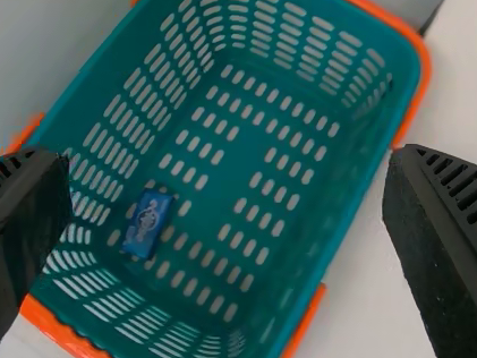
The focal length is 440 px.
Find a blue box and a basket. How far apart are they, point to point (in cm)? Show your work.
Blue box: at (147, 222), depth ≈ 51.7 cm
Basket: at (250, 92), depth ≈ 59.9 cm
Offset across the image ≈ 19.7 cm
Depth offset = 59.9 - 51.7 = 8.2 cm
Distance = sqrt(offset across the image^2 + depth offset^2) = sqrt(19.7^2 + 8.2^2) = 21.3 cm
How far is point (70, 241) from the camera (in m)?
0.46
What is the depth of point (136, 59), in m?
0.44
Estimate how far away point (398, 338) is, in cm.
37.3
